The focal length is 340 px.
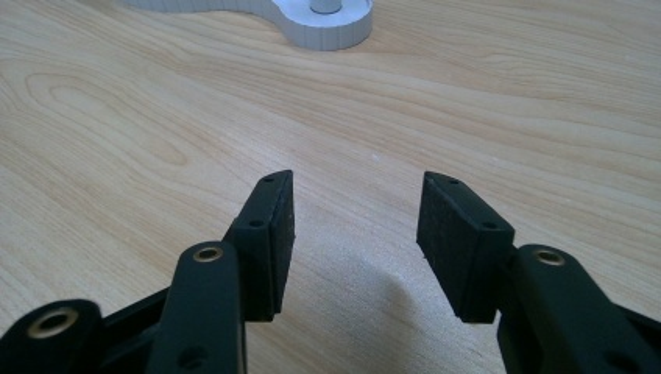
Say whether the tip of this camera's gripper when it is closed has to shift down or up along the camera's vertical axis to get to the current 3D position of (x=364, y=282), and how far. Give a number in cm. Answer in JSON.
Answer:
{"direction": "down", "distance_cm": 2.8}

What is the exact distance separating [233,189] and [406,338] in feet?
0.294

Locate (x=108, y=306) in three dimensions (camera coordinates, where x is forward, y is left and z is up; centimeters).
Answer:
(11.7, 7.7, -4.2)

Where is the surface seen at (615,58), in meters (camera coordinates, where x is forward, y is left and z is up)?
(0.203, -0.172, 0.077)

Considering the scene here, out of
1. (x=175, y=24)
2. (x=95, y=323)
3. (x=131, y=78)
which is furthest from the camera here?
(x=175, y=24)

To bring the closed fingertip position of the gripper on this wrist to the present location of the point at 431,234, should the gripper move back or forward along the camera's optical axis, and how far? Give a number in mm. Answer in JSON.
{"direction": "back", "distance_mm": 19}

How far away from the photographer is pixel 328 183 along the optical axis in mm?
148

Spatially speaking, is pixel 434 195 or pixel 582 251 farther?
pixel 582 251

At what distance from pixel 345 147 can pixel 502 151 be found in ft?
0.242

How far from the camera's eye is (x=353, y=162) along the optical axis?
15.5 centimetres

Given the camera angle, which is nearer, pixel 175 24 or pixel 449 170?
pixel 449 170

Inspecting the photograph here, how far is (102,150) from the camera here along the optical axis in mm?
159

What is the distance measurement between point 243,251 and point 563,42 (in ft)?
0.791

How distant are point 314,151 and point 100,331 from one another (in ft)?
0.374

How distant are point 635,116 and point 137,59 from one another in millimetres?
277

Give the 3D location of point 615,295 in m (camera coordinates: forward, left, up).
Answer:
(0.118, -0.100, -0.038)

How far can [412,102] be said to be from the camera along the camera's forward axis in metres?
0.179

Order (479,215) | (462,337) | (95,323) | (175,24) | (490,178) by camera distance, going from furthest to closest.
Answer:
(175,24)
(490,178)
(462,337)
(479,215)
(95,323)

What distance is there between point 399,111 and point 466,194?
0.098m

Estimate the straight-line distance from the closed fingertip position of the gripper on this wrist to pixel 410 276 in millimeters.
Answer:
35

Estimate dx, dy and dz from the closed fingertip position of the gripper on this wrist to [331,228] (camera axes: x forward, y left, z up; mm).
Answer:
(22, 8, -10)

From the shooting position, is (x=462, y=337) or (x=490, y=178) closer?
(x=462, y=337)

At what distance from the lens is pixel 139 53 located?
0.207 meters

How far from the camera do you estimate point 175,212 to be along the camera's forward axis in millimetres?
139

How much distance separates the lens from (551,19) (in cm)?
22.9

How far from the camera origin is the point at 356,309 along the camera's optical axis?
116mm

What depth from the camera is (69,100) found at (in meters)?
0.181
